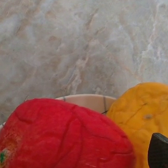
(1) Compared with the jaws, is the plate near [87, 99] on the left or the right?
1. right
2. left
Solution: 1
(2) Estimate how much forward motion is left before the fingertips come level with the plate near [87, 99].
1. 5.5 cm
2. 3.2 cm
Solution: 1
(3) To get my fingers lined up with the orange fruit near [166, 125], which way and how far do I move sideways?
1. 5.5 cm right
2. 5.5 cm left
Solution: 1
(4) The red fruit near [62, 154], left or right of the fingertips, and how much?
Solution: 0.1 cm left.
(5) If the hand keeps moving straight where it points, how far until the fingertips are level with the orange fruit near [166, 125]?
Solution: 1.4 cm.
